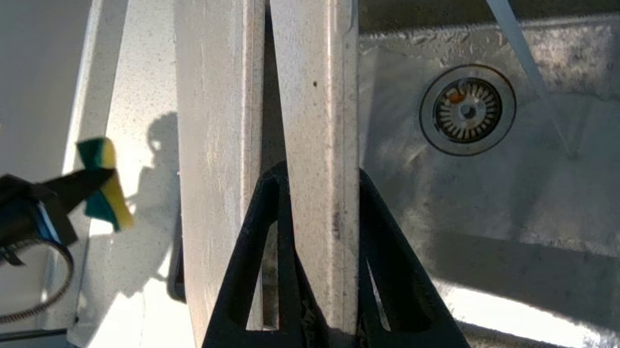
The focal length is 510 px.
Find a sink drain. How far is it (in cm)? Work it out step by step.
Pixel: (467, 107)
Endpoints: (420, 110), (514, 110)
Size in pixels = 514 - 420 = 94 px
True size ≈ 11.2 cm
Distance from the camera = focal length × true size / size in pixels = 510 × 11.2 / 94 = 60.8 cm
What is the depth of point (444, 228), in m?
0.632
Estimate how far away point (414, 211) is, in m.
0.656
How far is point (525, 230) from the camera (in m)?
0.582
